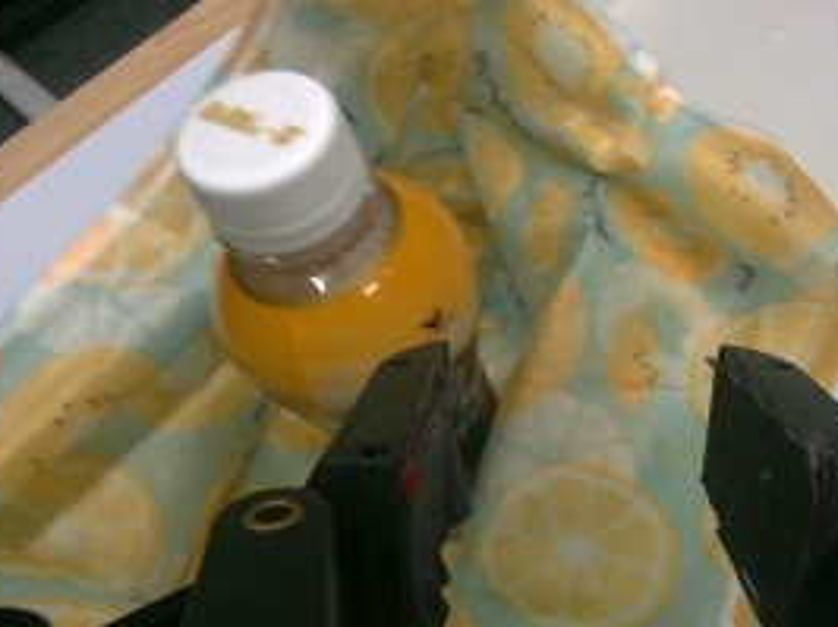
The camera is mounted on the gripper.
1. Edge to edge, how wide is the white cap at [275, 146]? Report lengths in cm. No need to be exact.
It's about 3 cm across.
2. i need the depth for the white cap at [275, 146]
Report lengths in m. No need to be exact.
I'd estimate 0.11 m.
